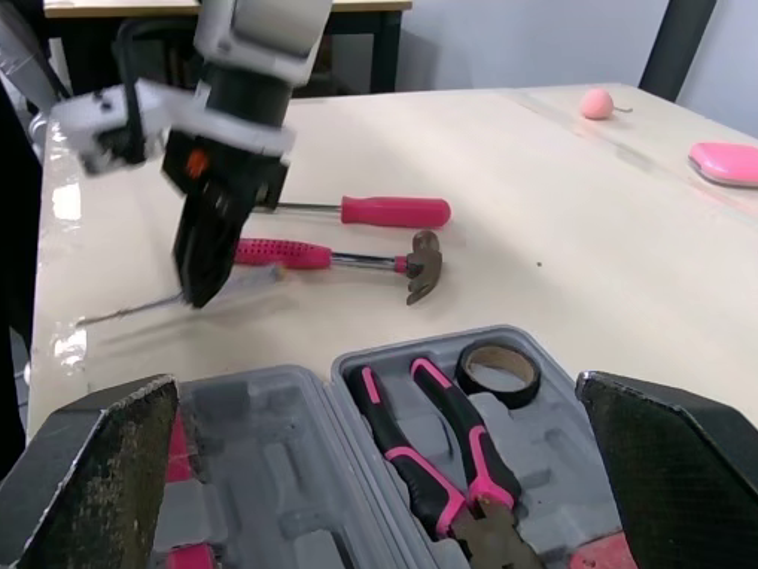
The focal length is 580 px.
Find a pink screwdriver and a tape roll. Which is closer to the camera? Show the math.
Pink screwdriver: at (398, 212), depth ≈ 44.9 cm
Tape roll: at (487, 358), depth ≈ 31.4 cm
Comparison: 31.4 < 44.9
Closer: tape roll
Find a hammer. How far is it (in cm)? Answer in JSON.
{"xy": [420, 267], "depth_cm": 39.0}
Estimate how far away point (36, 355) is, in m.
0.330
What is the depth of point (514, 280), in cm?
40.0
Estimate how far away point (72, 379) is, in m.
0.313
